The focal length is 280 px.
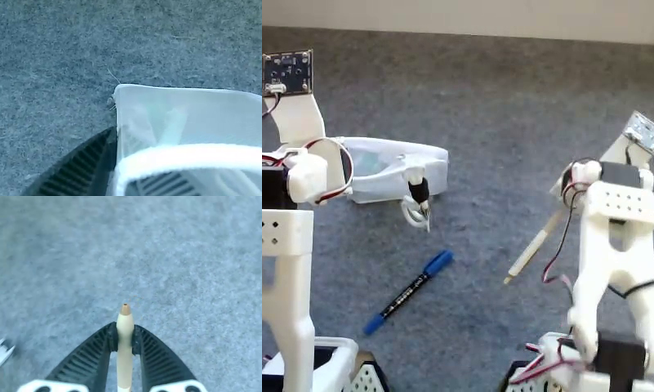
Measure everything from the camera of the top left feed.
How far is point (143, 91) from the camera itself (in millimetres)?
239

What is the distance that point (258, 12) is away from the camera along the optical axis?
248 millimetres

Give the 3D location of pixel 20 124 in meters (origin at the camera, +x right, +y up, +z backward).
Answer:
(-0.093, -0.022, -0.236)

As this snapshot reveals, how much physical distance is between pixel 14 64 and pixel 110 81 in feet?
0.271

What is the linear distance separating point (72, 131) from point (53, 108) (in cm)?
2.5

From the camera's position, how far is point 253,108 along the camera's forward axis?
235 millimetres

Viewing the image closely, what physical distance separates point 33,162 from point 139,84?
111 millimetres

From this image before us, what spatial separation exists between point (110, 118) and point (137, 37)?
0.073 meters

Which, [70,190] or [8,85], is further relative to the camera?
[8,85]

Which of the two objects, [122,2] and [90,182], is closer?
[90,182]

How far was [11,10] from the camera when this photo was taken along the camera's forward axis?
0.233m

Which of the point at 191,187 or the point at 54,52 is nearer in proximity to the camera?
the point at 191,187

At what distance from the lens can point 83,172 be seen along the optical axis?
0.332 ft

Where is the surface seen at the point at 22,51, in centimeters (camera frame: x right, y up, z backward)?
(-9.2, 3.9, -23.5)

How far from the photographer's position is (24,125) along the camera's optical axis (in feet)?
0.776

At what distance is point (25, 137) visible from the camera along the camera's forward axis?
0.237 meters

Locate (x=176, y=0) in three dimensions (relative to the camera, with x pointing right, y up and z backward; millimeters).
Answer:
(40, 85, -243)

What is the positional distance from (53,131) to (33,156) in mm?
27

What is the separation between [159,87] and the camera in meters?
0.239

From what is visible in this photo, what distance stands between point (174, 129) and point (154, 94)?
0.117ft

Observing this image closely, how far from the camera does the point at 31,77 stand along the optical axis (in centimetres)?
23.6
